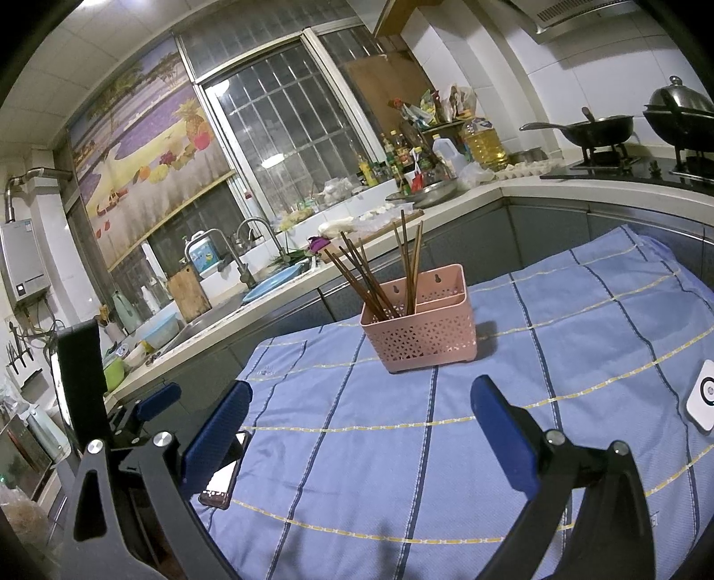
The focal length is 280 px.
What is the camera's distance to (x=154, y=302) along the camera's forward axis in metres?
1.309

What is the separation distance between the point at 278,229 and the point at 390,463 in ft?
3.997

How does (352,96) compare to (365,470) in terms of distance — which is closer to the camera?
(365,470)

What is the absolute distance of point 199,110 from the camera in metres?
1.033

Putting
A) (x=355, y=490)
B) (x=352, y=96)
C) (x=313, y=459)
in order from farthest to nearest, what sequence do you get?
1. (x=352, y=96)
2. (x=313, y=459)
3. (x=355, y=490)

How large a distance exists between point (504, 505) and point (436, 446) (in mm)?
118

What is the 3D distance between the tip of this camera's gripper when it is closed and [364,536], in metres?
0.236

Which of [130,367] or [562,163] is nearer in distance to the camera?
[562,163]

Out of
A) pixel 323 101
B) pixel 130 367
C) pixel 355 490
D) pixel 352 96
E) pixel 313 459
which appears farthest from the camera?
pixel 323 101

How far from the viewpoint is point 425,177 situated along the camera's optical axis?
115.7 centimetres

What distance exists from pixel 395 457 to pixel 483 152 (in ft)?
3.851

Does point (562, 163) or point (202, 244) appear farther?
point (202, 244)

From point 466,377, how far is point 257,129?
1630 mm

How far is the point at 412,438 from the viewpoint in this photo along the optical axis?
1.041 ft

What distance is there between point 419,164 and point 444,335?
41.24 inches

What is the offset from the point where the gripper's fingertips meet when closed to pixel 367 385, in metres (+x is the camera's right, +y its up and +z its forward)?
(0.012, -0.096, 0.313)

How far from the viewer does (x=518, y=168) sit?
843 mm

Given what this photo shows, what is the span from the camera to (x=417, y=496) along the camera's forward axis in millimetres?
244

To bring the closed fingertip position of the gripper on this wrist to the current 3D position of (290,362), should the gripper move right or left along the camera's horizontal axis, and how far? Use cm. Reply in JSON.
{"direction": "left", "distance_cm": 16.2}

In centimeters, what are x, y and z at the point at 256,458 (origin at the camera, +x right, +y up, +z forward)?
(-17.3, -25.5, 38.4)

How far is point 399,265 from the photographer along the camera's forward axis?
0.866 metres

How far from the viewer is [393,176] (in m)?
1.294

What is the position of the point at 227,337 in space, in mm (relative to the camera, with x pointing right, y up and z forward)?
(-449, -108, 850)

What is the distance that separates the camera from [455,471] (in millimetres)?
252

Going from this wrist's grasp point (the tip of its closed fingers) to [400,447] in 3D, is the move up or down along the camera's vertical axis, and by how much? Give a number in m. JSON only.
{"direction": "down", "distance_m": 0.144}

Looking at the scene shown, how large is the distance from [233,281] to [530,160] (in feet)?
5.040

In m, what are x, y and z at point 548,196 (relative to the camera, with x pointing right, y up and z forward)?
(0.560, 0.326, 0.629)
